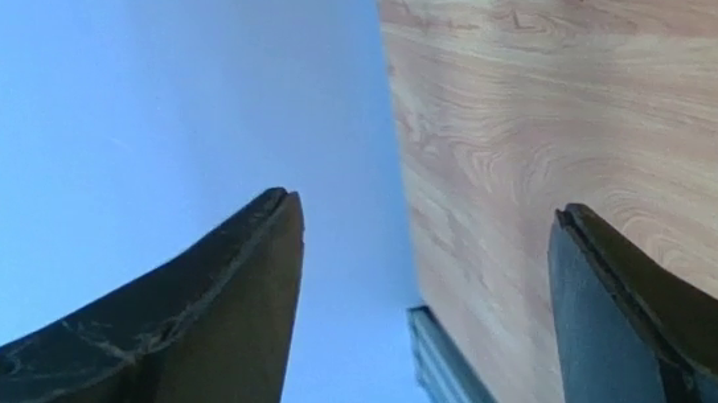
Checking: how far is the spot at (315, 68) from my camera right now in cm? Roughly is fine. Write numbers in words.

seventy-four centimetres

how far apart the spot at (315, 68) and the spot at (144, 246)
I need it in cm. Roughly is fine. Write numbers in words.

twenty-one centimetres

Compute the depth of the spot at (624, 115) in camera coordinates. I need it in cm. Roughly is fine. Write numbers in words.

twenty-nine centimetres

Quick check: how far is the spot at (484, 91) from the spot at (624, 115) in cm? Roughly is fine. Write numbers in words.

eighteen centimetres

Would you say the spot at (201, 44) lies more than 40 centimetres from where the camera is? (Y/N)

Y

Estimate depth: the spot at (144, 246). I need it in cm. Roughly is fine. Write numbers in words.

seventy-six centimetres

